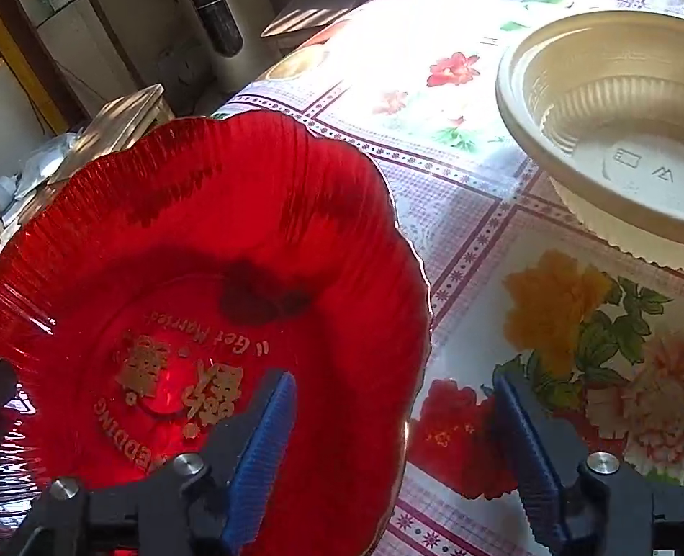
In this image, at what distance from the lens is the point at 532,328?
0.136 meters

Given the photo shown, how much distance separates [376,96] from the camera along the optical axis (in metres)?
0.234

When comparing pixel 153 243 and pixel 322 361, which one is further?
pixel 153 243

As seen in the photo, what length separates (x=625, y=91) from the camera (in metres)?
0.170

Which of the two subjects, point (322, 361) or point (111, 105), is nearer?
point (322, 361)

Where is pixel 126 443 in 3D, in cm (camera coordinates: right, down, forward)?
(-8.6, 6.5, 15.2)

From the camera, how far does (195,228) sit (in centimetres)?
19.8

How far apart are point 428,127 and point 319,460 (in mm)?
161

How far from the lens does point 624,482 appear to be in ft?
0.211

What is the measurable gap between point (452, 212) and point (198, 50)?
2097 mm

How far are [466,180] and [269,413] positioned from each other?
0.129 m

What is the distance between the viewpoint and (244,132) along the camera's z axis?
0.582 ft

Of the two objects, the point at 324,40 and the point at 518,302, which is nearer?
the point at 518,302

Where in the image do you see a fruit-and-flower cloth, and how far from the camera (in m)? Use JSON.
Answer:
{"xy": [633, 380], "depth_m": 0.113}

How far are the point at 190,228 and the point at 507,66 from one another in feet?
0.503

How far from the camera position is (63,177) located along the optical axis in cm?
101.9

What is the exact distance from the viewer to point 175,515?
0.065 meters

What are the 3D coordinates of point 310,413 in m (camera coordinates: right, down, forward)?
(-0.011, 0.044, 0.140)
